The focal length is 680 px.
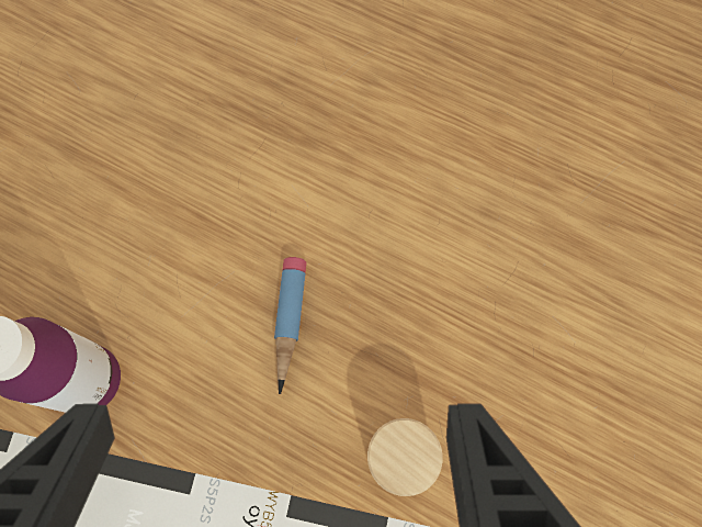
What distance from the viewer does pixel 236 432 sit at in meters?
0.42

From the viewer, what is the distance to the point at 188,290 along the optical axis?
0.45 metres

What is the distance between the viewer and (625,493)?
0.40 meters

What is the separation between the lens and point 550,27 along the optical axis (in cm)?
50.5

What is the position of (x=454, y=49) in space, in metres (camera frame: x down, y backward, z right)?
(-0.158, -0.502, 0.077)

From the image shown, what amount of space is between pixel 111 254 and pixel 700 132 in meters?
0.42

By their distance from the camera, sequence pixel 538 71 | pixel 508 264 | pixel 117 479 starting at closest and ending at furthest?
pixel 117 479
pixel 508 264
pixel 538 71

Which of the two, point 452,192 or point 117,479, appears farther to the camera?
point 452,192

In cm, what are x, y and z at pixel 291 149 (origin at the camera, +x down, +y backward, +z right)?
(-8.1, -48.2, -4.2)

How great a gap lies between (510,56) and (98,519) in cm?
41.8

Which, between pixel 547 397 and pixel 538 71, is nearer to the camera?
pixel 547 397

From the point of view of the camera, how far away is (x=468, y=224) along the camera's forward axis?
46.0 centimetres

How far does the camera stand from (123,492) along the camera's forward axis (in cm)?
41.5

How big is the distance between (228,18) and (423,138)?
18.0 cm

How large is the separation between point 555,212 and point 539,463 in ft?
0.54

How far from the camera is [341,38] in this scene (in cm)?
50.9

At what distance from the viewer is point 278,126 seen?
488 mm

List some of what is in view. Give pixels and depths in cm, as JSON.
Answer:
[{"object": "marker", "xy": [289, 314], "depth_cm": 43.0}, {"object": "bottle", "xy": [54, 366], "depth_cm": 35.5}, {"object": "cylinder", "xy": [405, 457], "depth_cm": 35.7}]
